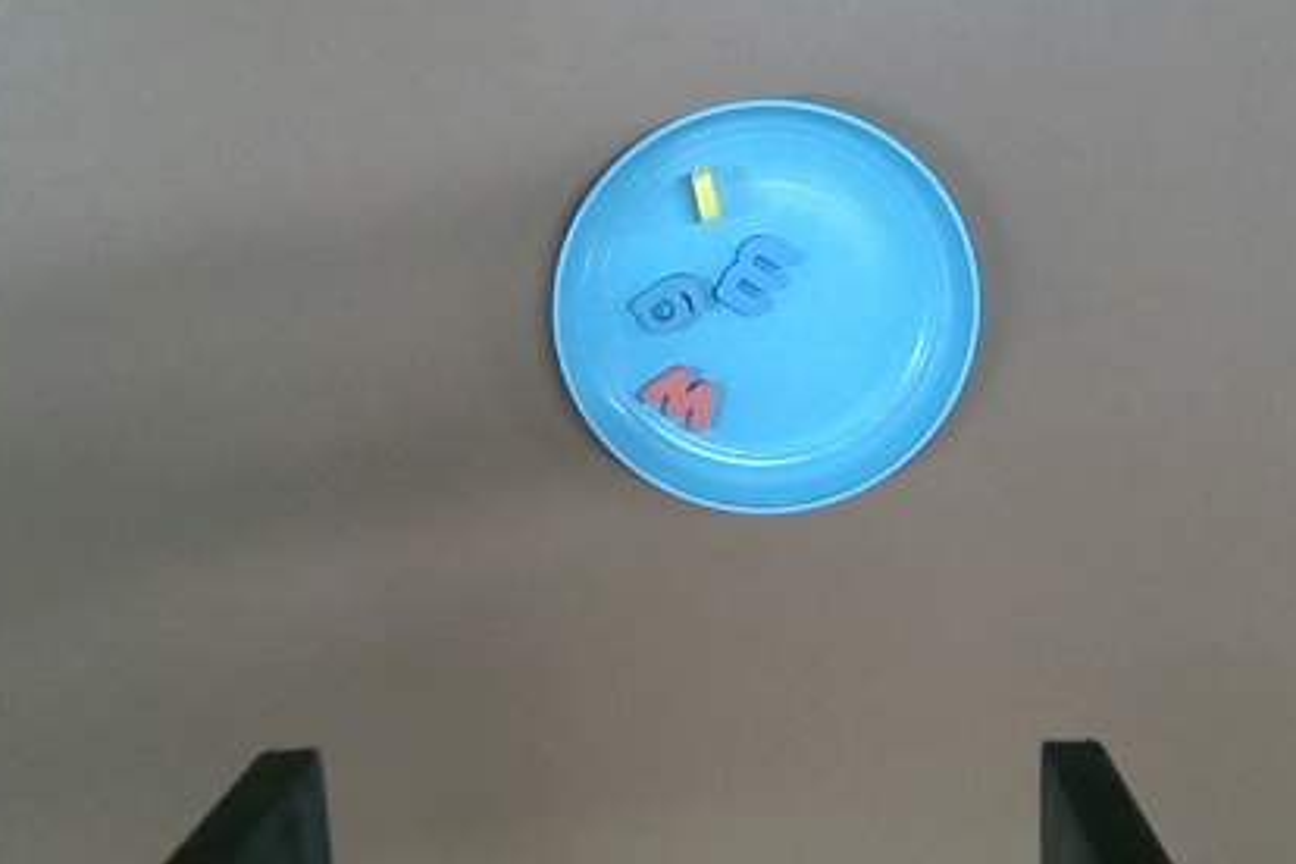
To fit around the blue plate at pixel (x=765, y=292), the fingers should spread 197 millimeters.
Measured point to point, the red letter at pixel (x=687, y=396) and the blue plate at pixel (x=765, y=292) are 63 millimeters apart.
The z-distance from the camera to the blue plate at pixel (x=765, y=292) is 579 millimeters.
